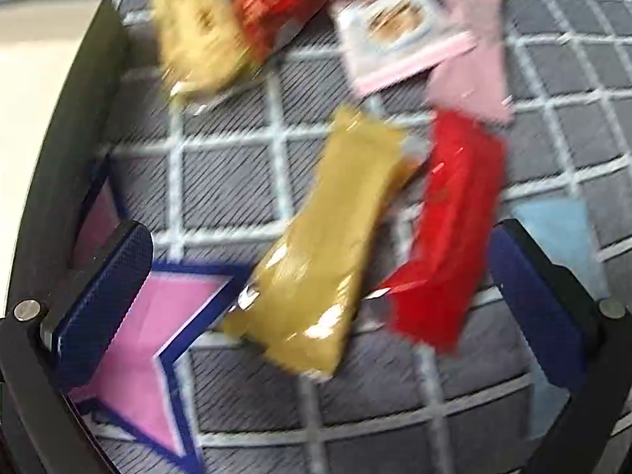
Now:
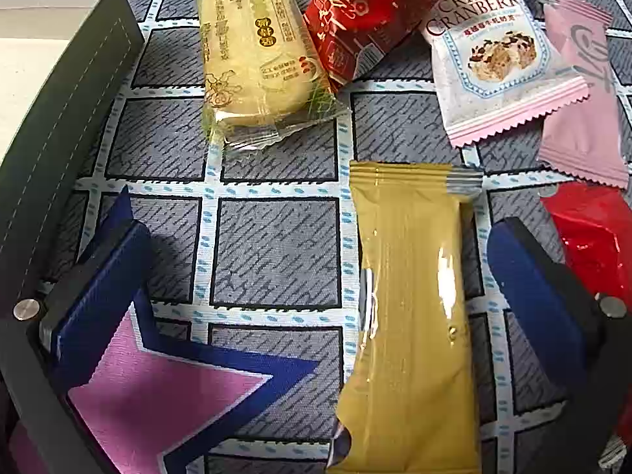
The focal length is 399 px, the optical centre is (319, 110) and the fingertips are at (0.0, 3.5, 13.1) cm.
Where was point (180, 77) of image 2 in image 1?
[143, 59]
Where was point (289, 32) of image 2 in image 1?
[224, 17]
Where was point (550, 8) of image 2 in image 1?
out of view
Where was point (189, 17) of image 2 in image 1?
[145, 9]
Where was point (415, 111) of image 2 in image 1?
[328, 69]
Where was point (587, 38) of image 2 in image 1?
out of view
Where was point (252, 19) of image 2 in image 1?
[196, 10]
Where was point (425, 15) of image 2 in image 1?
out of view
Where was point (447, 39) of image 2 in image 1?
[350, 11]
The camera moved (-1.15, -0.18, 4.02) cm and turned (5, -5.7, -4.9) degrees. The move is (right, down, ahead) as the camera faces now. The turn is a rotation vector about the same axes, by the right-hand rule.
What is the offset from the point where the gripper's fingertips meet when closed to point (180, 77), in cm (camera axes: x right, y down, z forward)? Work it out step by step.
Match in image 1: (143, 59)
Lens distortion: too large to triangulate
Depth by eye ≈ 14.8 cm
Right of the camera ≈ -5.4 cm
Down from the camera ≈ -1.3 cm
Offset = (right, down, depth) - fingertips = (-5.4, -1.3, 14.8) - (0.0, 3.5, 13.1) = (-5.4, -4.8, 1.7) cm
Would the fingertips close on that exact spot? no
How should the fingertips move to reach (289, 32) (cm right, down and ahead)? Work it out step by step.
Match in image 1: (224, 17)
Lens distortion: too large to triangulate
Depth by eye ≈ 13.8 cm
Right of the camera = (x - centre x) * depth / focal length = (289 - 319) * 13.8 / 399 = -1.0 cm
Down from the camera = (y - centre y) * depth / focal length = (32 - 110) * 13.8 / 399 = -2.7 cm
Offset = (right, down, depth) - fingertips = (-1.0, -2.7, 13.8) - (0.0, 3.5, 13.1) = (-1.0, -6.2, 0.7) cm
Would the fingertips close on that exact spot? no
